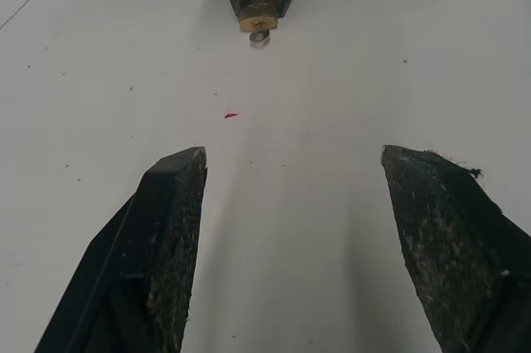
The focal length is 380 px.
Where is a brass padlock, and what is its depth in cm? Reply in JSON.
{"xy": [257, 16], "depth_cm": 22.8}
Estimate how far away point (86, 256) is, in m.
0.07
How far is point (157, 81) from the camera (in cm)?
22.9
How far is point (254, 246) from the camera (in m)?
0.16
